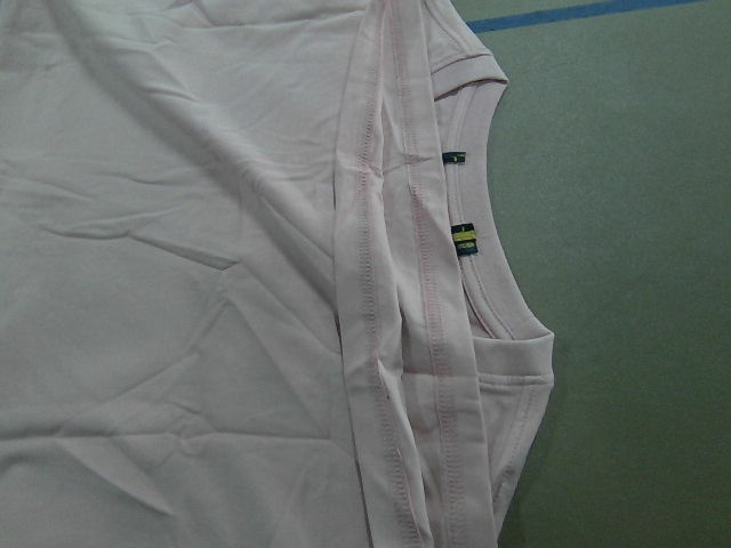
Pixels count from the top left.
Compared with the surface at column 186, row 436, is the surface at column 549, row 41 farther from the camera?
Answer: Yes
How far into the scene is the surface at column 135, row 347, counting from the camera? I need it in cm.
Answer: ~28.0 cm
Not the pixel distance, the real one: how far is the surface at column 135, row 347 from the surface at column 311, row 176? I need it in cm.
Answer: ~13.3 cm
